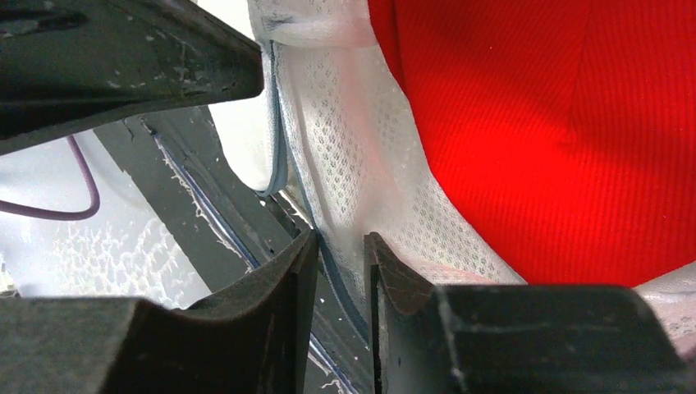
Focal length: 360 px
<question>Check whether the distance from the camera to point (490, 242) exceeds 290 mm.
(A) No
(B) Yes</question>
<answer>A</answer>
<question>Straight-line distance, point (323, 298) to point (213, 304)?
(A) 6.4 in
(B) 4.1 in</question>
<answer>A</answer>
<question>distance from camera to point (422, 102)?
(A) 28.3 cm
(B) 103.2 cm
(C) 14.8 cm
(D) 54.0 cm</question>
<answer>C</answer>
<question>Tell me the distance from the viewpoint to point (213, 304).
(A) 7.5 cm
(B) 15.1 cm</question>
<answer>A</answer>
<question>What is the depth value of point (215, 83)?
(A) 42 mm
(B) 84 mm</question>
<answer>B</answer>
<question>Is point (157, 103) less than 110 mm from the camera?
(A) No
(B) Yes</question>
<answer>B</answer>
